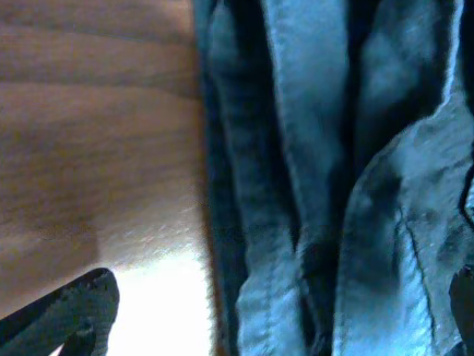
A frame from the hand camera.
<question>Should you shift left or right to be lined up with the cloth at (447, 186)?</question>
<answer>right</answer>
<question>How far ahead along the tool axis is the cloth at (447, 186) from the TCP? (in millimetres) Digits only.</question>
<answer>66</answer>
